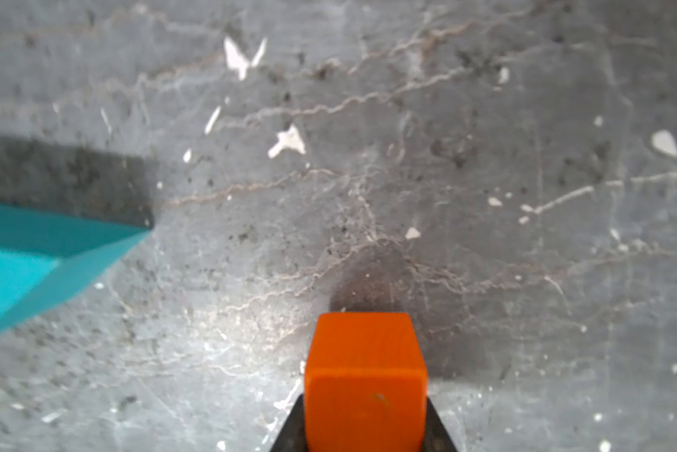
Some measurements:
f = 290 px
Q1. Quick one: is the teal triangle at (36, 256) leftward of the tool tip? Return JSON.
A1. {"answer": true}

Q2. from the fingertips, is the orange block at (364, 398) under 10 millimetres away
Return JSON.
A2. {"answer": false}

